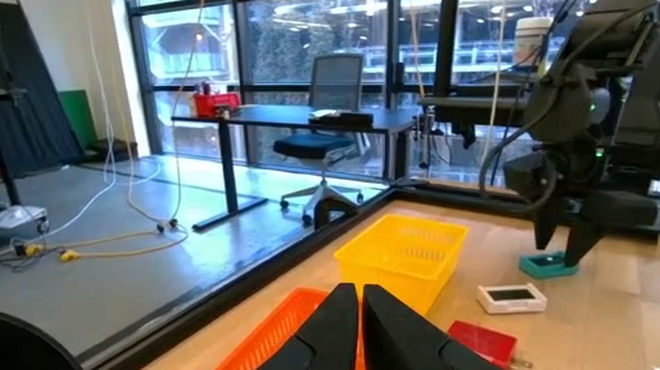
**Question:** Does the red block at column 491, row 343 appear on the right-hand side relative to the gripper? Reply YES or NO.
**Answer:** YES.

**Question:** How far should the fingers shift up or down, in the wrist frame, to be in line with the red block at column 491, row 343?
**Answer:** About 6.3 inches down.

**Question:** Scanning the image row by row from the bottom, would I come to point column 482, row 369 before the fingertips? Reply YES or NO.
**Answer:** YES.

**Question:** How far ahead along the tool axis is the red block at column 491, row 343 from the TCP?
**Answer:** 8.2 inches or so.

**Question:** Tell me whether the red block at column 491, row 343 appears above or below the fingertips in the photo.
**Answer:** The red block at column 491, row 343 appears below the fingertips in the photo.

